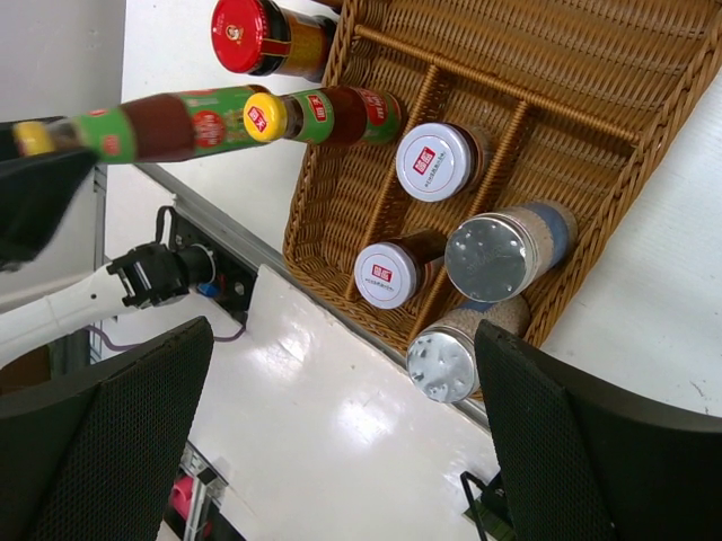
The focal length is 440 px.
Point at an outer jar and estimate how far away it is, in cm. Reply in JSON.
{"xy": [442, 158], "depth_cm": 34.2}
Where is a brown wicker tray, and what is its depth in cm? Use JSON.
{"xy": [582, 87], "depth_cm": 36.0}
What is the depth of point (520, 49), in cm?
37.8
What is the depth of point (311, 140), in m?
0.35
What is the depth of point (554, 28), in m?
0.36
